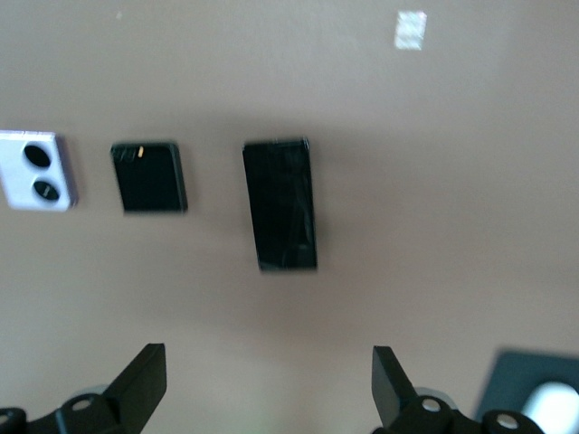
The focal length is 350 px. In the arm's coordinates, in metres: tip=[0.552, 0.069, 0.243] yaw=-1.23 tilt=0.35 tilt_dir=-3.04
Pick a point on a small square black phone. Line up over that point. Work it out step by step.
Small square black phone: at (147, 167)
Going straight down, the gripper lands at: (300, 189)
Gap right in the image ≈ -0.168 m
Gap up in the image ≈ 0.022 m
Image right, in the arm's axes = (cos(yaw), sin(yaw)) = (cos(-1.23), sin(-1.23)) = (0.334, -0.942)
Image up, in the arm's axes = (-sin(yaw), cos(yaw)) = (0.942, 0.334)
Move = gap right × image right + gap up × image up = -0.168 × (0.334, -0.942) + 0.022 × (0.942, 0.334) = (-0.035, 0.166) m
New position = tip + move = (0.552, 0.069) + (-0.035, 0.166) = (0.517, 0.235) m
Distance to move = √((-0.035)² + 0.166²) = 0.170 m
Lined up already (within 0.02 m)? 0.170 ≥ 0.02, so no
